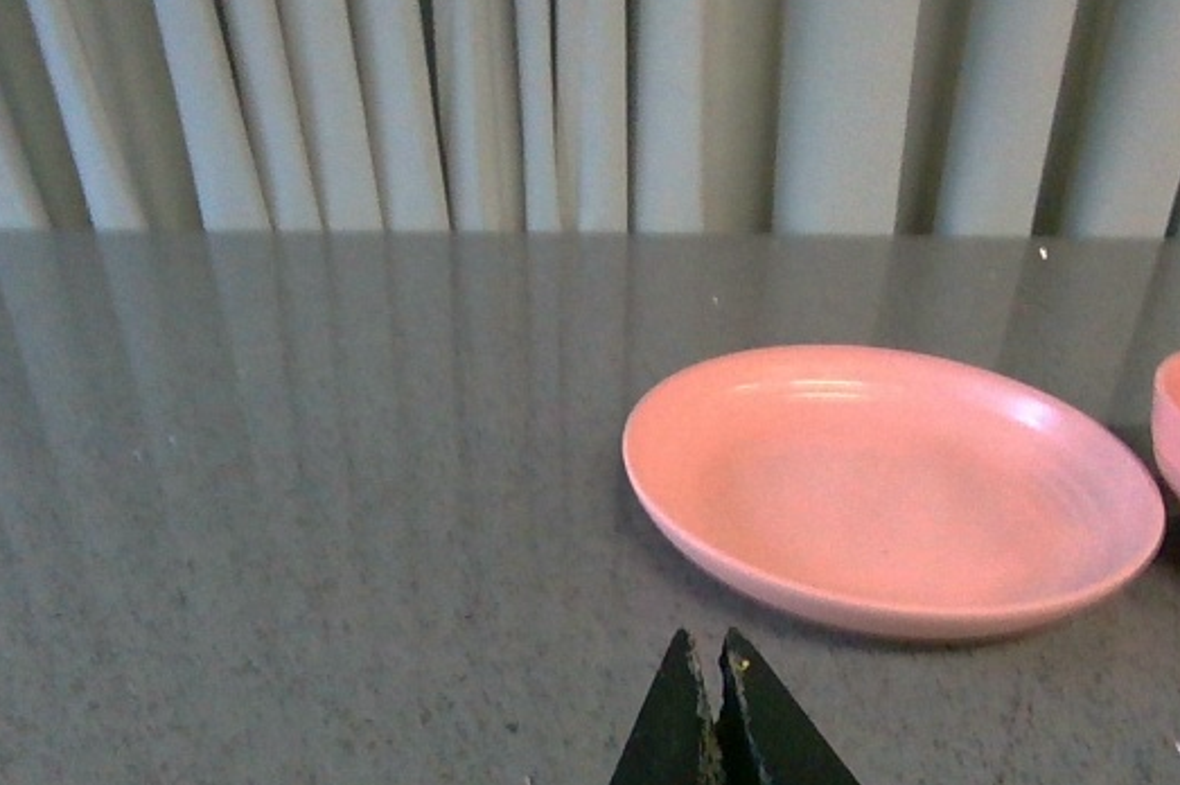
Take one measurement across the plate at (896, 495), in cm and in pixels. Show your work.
Physical size ≈ 18.4 cm
Opposite edges: (624, 445), (1159, 542)
Size in the image = √((1159 - 624)² + (542 - 445)²) = 544 px
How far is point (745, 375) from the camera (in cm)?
41.4
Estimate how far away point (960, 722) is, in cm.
25.9
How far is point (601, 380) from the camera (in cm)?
46.9
